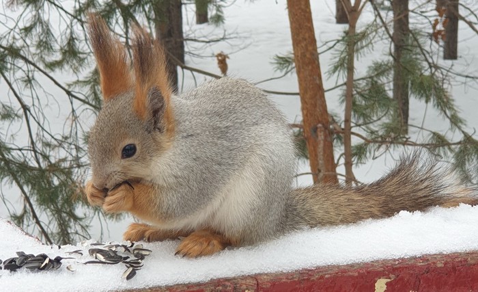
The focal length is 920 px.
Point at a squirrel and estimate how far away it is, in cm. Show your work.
Position in the image: (219, 159)
Edges: (96, 121), (476, 203)
Span in pixels = √((476 - 96)² + (203 - 121)²) = 389 px
True span ≈ 25.0 cm
Depth = focal length × true span / span in pixels = 920 × 25.0 / 389 = 59.1 cm
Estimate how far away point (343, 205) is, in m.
0.65
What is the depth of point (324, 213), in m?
0.65
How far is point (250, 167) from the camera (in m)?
0.59
